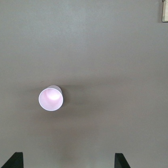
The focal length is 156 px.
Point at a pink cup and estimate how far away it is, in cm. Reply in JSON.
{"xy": [50, 98], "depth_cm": 55.2}
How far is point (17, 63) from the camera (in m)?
0.528
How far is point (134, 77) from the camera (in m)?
0.566
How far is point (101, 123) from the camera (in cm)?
61.6
